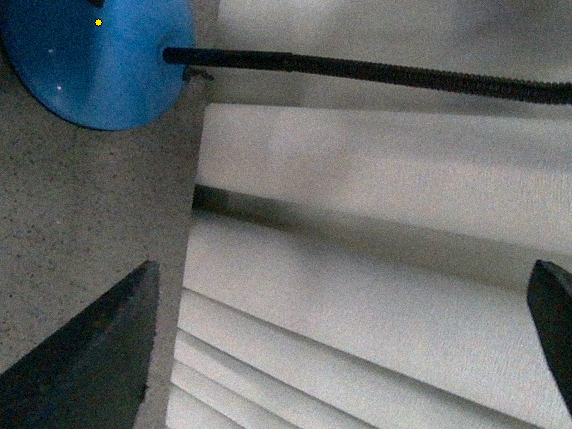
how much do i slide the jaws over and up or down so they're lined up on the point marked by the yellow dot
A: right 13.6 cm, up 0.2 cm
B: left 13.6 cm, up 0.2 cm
B: left 13.6 cm, up 0.2 cm
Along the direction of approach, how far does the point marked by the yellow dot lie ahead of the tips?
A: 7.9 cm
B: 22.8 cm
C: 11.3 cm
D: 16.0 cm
B: 22.8 cm
